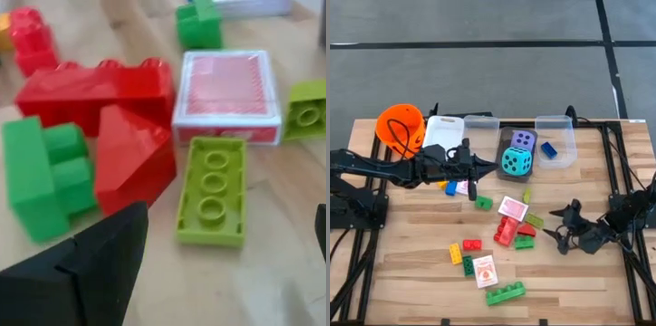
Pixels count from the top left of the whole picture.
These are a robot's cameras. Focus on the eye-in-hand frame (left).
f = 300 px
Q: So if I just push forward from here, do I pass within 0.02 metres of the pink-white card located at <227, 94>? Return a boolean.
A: False
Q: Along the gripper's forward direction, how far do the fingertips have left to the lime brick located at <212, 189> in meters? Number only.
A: 0.039
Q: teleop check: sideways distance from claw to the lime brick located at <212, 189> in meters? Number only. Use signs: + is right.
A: -0.007
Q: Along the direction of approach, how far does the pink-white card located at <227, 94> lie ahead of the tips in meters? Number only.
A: 0.105
